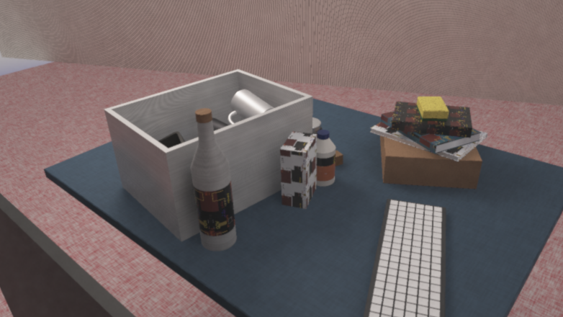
- The sponge at column 432, row 109 — depth? Measure in millimetres. Use a full sentence.
- From where the picture was taken, the sponge at column 432, row 109 is about 1116 mm away.
- dist the surface at column 250, row 202 to the bottle at column 325, row 159? Measure in millimetres. Use a full sentence.
- The real-world distance between the surface at column 250, row 202 and the bottle at column 325, row 159 is approximately 210 mm.
- Camera distance of the book at column 415, row 124? Measure in millimetres. Use a full sentence.
- Looking through the camera, the book at column 415, row 124 is about 1120 mm away.
- What is the distance between the sponge at column 432, row 109 and the surface at column 381, row 286, measured point to point? Measure in millimetres. Use a full sentence.
- Measured in 3D, the distance from the sponge at column 432, row 109 to the surface at column 381, row 286 is 502 mm.
- how far away is the bottle at column 325, row 159 from the camera in this shot
Measure in millimetres. Use a full sentence.
- The bottle at column 325, row 159 is at a depth of 1097 mm.
- How distant is the book at column 415, row 124 from the surface at column 319, row 229? Measure in millimetres. Use a full sentence.
- The Euclidean distance from the surface at column 319, row 229 to the book at column 415, row 124 measures 373 mm.
- Distance from camera to the surface at column 217, row 202: does it exceed 400 mm?
- yes
- What depth would a depth sensor at the camera report for the surface at column 250, row 202? Measure in millimetres. Use a full sentence.
- Along the camera's viewing axis, the surface at column 250, row 202 is 1065 mm out.
